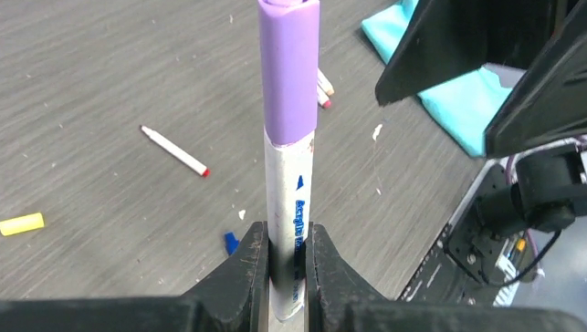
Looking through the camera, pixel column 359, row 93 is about 56.4 cm away.
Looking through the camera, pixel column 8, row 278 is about 31.0 cm away.
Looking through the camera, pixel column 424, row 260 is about 48.4 cm away.
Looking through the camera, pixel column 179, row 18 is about 49.6 cm away.
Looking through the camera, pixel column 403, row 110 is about 58.5 cm away.
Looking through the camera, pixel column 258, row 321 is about 8.3 cm away.
